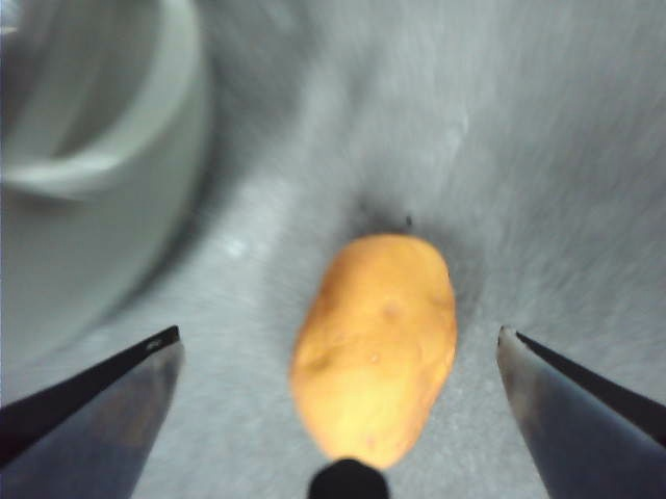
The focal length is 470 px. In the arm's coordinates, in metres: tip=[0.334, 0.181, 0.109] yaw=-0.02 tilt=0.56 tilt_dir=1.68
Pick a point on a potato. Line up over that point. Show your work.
Potato: at (376, 342)
Spot straight below the gripper: (348, 338)
Offset right in the picture ≈ 0.011 m
Offset up in the picture ≈ -0.001 m
Picture right, in the arm's axes = (cos(yaw), sin(yaw)) = (cos(-0.02), sin(-0.02)) = (1.000, -0.020)
Picture up, in the arm's axes = (-sin(yaw), cos(yaw)) = (0.020, 1.000)
Move = offset right × picture right + offset up × picture up = 0.011 × (1.000, -0.020) + (-0.001) × (0.020, 1.000) = (0.011, -0.001) m
New position = tip + move = (0.334, 0.181) + (0.011, -0.001) = (0.345, 0.180) m
Distance to move = √(0.011² + (-0.001)²) = 0.011 m
Lined up to begin with (within 0.02 m)? 0.011 < 0.02, so yes
